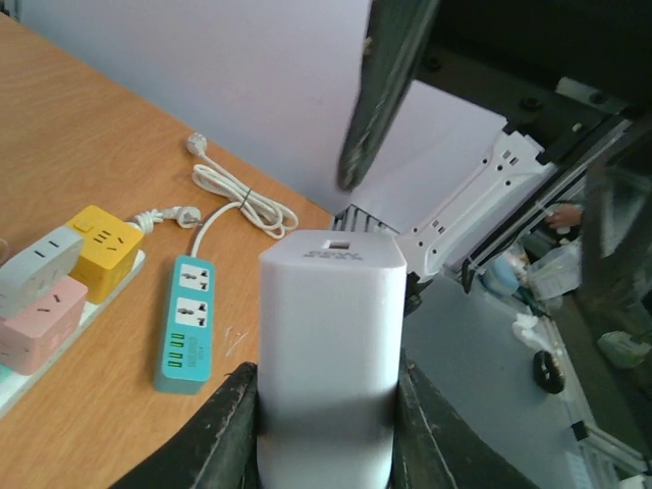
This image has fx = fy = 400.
How much extra distance from the camera does the spot at (496, 279) have compared with the spot at (74, 116)? Use a full sentence. -> Along the optical axis, the spot at (496, 279) is offset behind the spot at (74, 116) by 290 mm.
Give me the direct distance from the spot at (233, 314) to the spot at (74, 116). Use a full sentence. -> The real-world distance between the spot at (233, 314) and the spot at (74, 116) is approximately 389 mm.
Depth of the spot at (228, 132) from the viewer? Use a full sentence. -> Seen from the camera, the spot at (228, 132) lies at a depth of 774 mm.
How far off is the spot at (542, 301) from the spot at (496, 279)? Use a full sentence. -> As the crow flies, the spot at (496, 279) to the spot at (542, 301) is 213 mm.
delta depth the spot at (186, 69) vs the spot at (60, 216)? Use a full sentence. -> Behind the spot at (60, 216), at a greater camera distance, sits the spot at (186, 69), by 255 mm.
Report the depth value at the spot at (542, 301). Use a full sentence. -> Relative to the camera, the spot at (542, 301) sits at a depth of 994 mm.
Can you tell how far the spot at (233, 314) is from the camera? Use a full sentence. -> Along the camera's viewing axis, the spot at (233, 314) is 500 mm out.
How far is the spot at (228, 132) from the spot at (186, 69)? Use a full sentence. -> The distance of the spot at (228, 132) from the spot at (186, 69) is about 131 mm.
